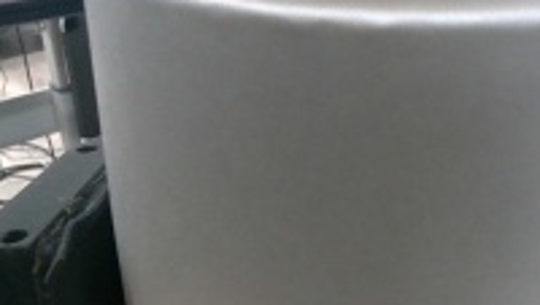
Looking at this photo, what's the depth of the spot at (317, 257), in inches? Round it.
Somewhere near 2 inches.
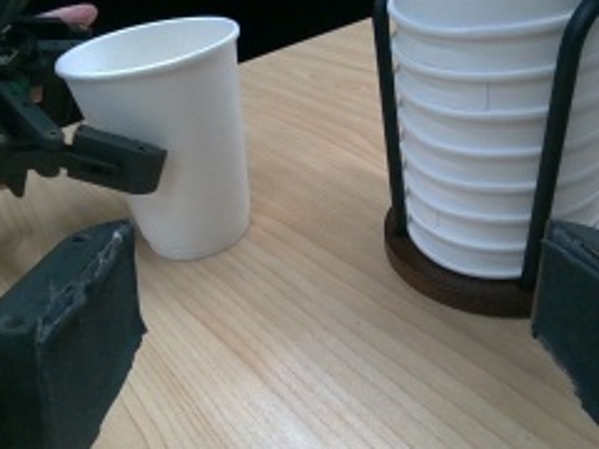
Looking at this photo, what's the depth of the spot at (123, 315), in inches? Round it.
Somewhere near 3 inches.
